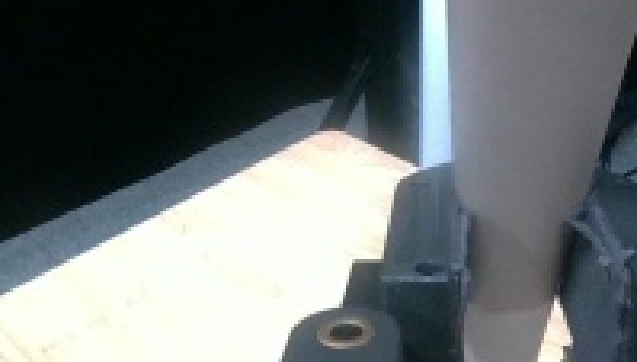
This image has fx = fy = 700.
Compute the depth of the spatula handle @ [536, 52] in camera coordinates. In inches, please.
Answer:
It's 2.7in away.
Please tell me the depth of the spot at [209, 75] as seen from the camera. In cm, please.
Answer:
Roughly 154.2cm from the viewpoint.
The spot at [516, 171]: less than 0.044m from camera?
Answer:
Nope.
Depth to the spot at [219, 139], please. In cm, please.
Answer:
The spot at [219, 139] sits about 162.7cm away.
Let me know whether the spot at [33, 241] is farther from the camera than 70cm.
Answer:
Yep.
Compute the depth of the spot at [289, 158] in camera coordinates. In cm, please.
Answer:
Roughly 69.3cm from the viewpoint.
